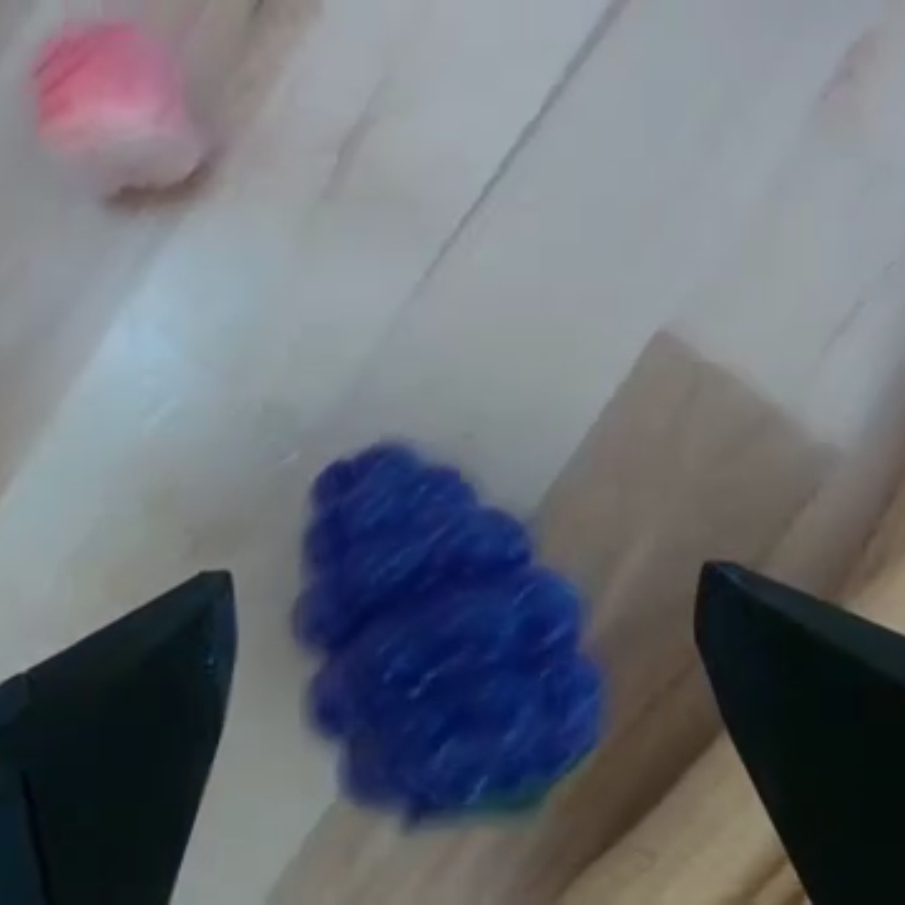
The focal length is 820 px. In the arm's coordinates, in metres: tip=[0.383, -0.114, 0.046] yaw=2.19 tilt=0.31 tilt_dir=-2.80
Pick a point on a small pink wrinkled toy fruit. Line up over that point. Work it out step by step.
Small pink wrinkled toy fruit: pixel (109, 86)
Where the gripper would land: (450, 587)
Offset right in the picture ~ -0.052 m
Offset up in the picture ~ 0.077 m
Picture right, in the arm's axes = (cos(yaw), sin(yaw)) = (cos(2.19), sin(2.19)) = (-0.580, 0.814)
Picture up, in the arm's axes = (-sin(yaw), cos(yaw)) = (-0.814, -0.580)
Move = offset right * picture right + offset up * picture up = -0.052 * (-0.580, 0.814) + 0.077 * (-0.814, -0.580) = (-0.033, -0.087) m
New position = tip + move = (0.383, -0.114) + (-0.033, -0.087) = (0.350, -0.201) m
Distance to move = sqrt((-0.033)**2 + (-0.087)**2) = 0.093 m
Lined up before moving (within 0.02 m)? 0.093 >= 0.02, so no
